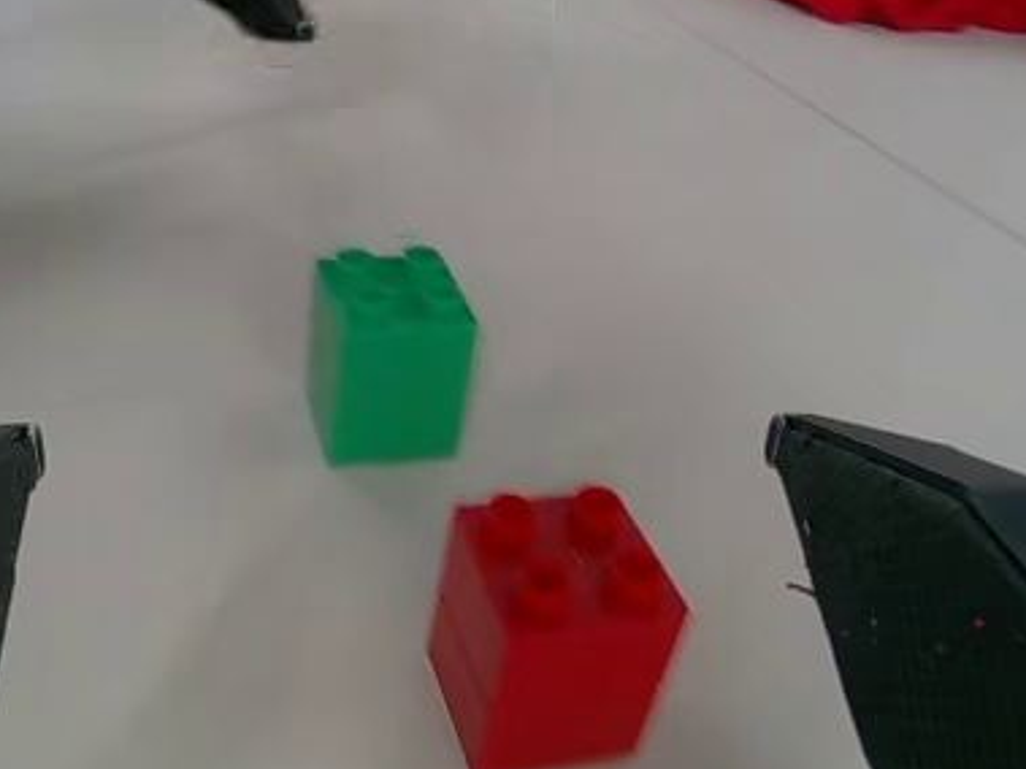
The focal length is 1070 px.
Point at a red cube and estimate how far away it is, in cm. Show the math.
Position in the image: (561, 613)
Edges: (538, 502), (581, 761)
Size in the image = √((581 - 538)² + (761 - 502)²) = 263 px
Real size ≈ 4.4 cm
Depth = focal length · real size / size in the image = 1070 · 4.4 / 263 = 17.9 cm
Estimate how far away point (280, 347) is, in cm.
28.3
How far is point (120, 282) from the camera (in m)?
0.30
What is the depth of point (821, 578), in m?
0.10
